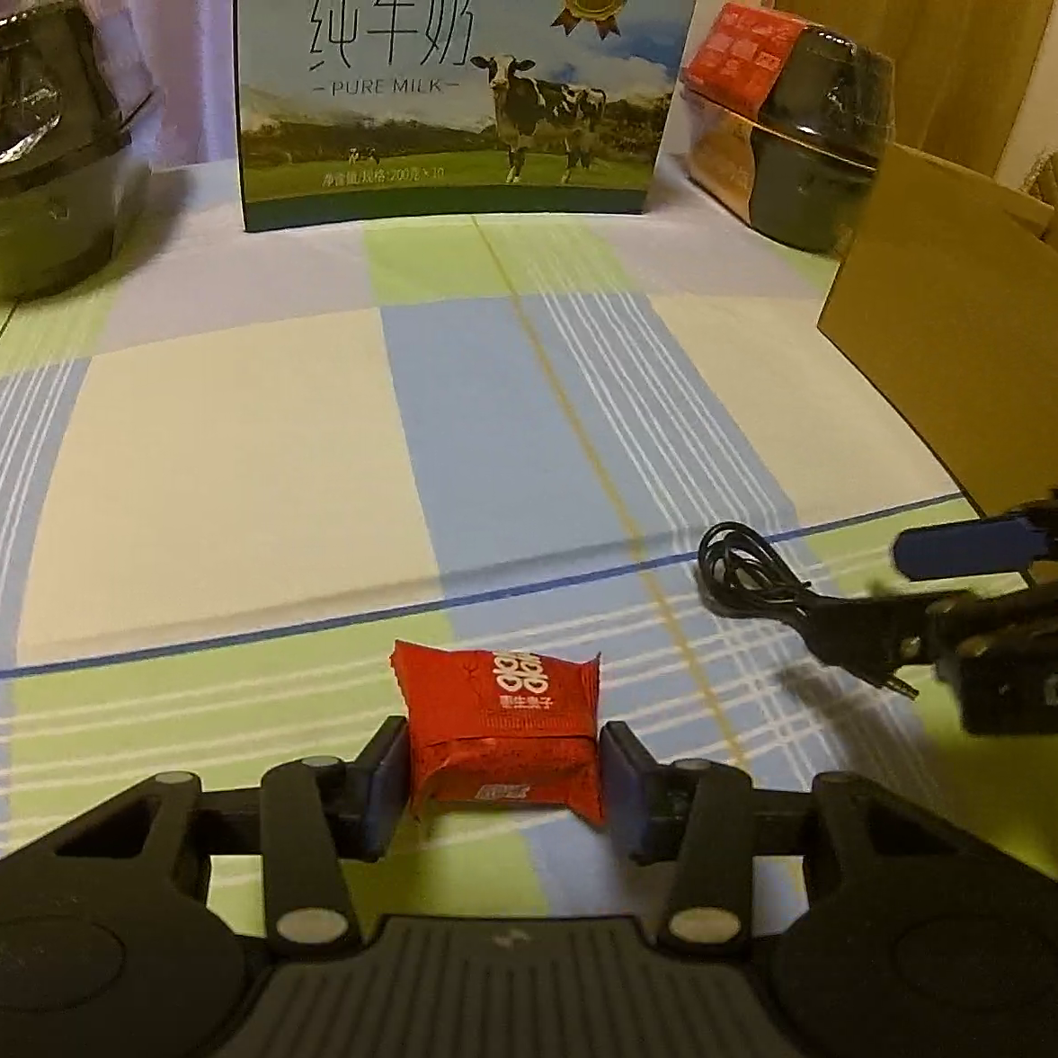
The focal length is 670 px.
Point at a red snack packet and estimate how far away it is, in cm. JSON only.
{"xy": [500, 728], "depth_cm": 14.5}
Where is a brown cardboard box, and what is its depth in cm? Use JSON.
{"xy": [1018, 346], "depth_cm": 22.9}
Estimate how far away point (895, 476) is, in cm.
28.5
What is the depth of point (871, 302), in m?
0.314
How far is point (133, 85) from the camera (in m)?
0.274
